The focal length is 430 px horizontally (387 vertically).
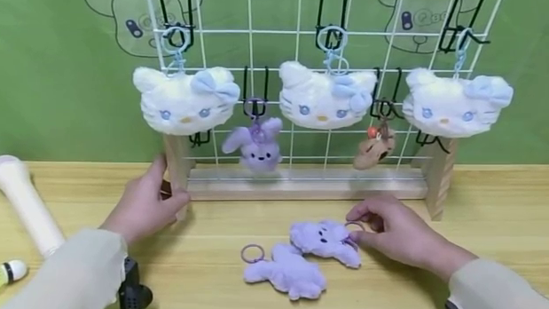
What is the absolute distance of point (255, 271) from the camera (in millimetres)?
513

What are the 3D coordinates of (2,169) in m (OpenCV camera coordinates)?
(-0.369, 0.023, 0.592)

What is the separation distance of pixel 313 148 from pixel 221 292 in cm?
27.1

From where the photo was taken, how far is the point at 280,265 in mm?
508

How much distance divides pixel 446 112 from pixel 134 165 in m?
0.434

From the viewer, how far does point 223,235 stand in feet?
1.869

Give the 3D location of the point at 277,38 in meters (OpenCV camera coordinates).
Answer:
(0.004, -0.152, 0.502)

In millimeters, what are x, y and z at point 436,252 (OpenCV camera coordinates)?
(169, 114, 445)

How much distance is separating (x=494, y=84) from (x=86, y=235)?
435mm

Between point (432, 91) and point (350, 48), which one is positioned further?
point (350, 48)

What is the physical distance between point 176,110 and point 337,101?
0.173 m

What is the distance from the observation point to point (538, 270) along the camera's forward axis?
535 millimetres

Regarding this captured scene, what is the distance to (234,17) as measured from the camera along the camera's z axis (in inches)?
19.42

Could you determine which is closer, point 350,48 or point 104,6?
point 104,6

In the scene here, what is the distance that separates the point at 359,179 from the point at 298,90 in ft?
0.703

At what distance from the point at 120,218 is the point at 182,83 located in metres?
0.177

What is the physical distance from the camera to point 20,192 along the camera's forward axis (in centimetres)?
57.8

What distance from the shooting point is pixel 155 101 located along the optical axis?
0.452 metres

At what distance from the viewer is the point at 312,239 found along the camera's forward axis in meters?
0.526

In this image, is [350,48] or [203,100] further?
[350,48]

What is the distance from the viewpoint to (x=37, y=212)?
22.09 inches
